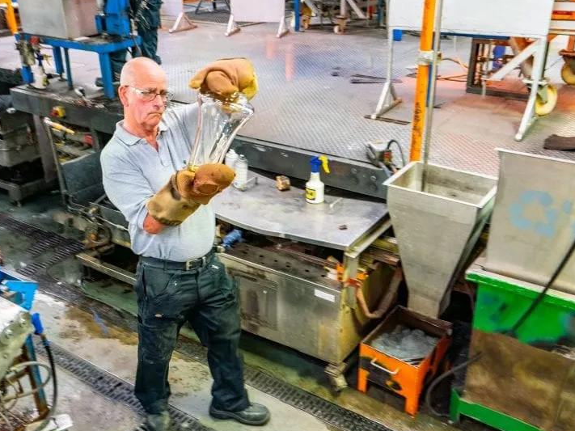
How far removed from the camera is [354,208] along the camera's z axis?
296 cm

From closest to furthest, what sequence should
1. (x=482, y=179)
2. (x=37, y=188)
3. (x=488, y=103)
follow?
(x=482, y=179), (x=488, y=103), (x=37, y=188)

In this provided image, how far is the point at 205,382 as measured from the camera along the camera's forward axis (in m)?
3.01

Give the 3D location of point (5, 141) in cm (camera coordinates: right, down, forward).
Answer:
(-219, -57, 463)

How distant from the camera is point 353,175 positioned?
2936 millimetres

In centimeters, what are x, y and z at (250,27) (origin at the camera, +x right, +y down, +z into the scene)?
(-40, -199, 642)

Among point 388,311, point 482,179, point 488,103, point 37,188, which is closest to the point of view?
point 482,179

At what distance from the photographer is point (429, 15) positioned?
7.90 ft

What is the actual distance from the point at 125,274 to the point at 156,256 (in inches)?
58.2

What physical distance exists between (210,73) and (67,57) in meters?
2.41

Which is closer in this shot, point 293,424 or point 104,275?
point 293,424

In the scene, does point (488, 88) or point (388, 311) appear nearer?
point (388, 311)

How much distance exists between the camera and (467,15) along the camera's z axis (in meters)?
3.23

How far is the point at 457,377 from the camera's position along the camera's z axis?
2821 millimetres

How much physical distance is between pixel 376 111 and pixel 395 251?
1073 millimetres

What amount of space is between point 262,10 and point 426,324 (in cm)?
394

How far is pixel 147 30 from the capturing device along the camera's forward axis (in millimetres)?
3910

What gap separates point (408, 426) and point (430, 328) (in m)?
0.50

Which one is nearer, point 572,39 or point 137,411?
point 137,411

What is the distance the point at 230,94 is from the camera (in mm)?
2206

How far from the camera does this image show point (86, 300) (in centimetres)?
372

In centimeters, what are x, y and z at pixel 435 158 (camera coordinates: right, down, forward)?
(73, -28, 300)

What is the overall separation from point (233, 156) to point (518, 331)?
161cm
